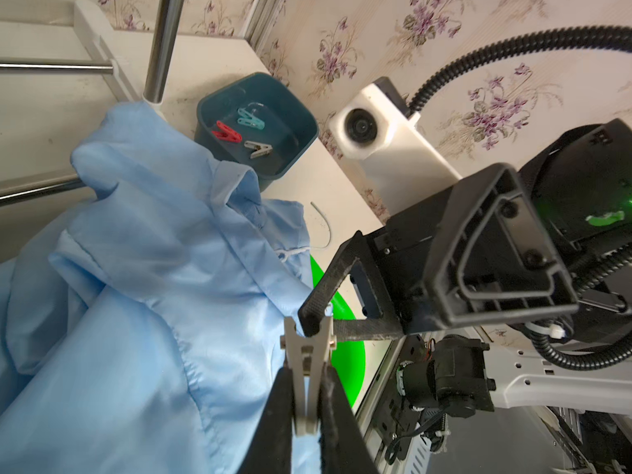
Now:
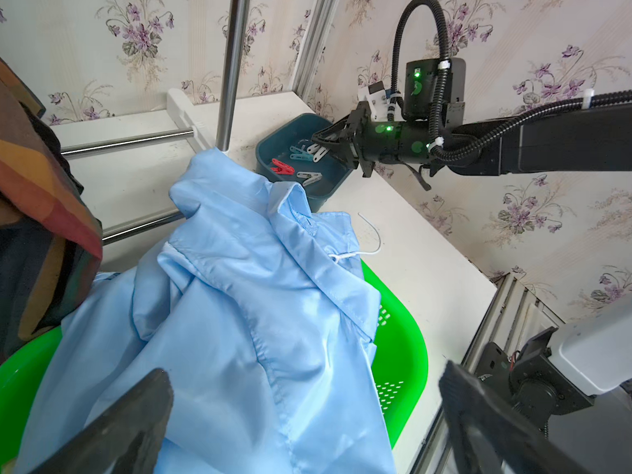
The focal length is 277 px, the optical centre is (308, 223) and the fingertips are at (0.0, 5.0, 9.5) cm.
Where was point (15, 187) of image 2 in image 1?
out of view
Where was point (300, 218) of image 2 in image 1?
[251, 209]
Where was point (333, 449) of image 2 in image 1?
out of view
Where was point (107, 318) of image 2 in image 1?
out of view
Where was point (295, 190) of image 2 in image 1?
[247, 176]
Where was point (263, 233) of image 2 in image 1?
[202, 225]
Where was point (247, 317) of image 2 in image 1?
[178, 339]
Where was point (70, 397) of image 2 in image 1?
out of view
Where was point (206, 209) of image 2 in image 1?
[126, 188]
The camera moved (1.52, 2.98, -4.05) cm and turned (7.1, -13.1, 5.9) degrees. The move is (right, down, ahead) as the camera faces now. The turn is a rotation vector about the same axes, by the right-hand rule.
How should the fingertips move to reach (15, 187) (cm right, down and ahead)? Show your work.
In image 1: out of view, so can't triangulate
Estimated depth: about 13.7 cm
Right of the camera = (x - centre x) * depth / focal length = (15 - 308) * 13.7 / 277 = -14.5 cm
Down from the camera = (y - centre y) * depth / focal length = (187 - 223) * 13.7 / 277 = -1.8 cm
From the fingertips = (right, down, depth) - fingertips = (-14.5, -1.8, 13.7) - (0.0, 5.0, 9.5) = (-14.5, -6.8, 4.2) cm
Is that point where the fingertips would close? no
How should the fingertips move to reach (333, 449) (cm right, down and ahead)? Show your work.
In image 1: out of view, so can't triangulate
Estimated depth: about 19.1 cm
Right of the camera: about 1.7 cm
Down from the camera: about 14.6 cm
From the fingertips = (right, down, depth) - fingertips = (1.7, 14.6, 19.1) - (0.0, 5.0, 9.5) = (1.7, 9.6, 9.6) cm
Is that point where the fingertips would close? no
